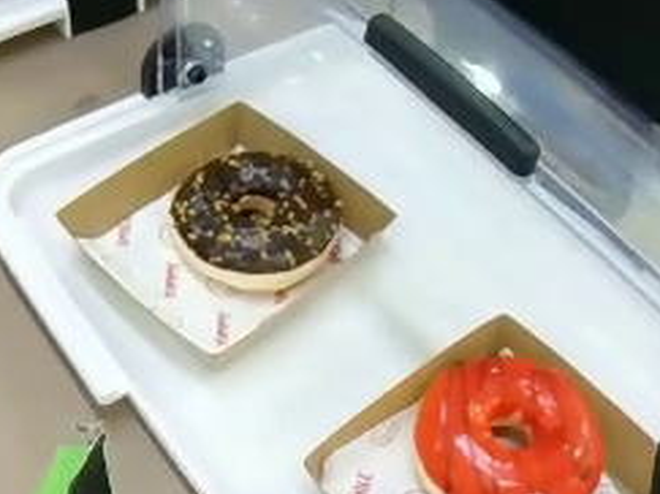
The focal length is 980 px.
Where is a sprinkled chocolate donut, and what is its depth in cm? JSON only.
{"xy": [256, 215], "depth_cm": 54.1}
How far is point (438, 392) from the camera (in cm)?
46.5
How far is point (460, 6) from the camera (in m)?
0.431
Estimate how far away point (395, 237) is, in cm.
57.1
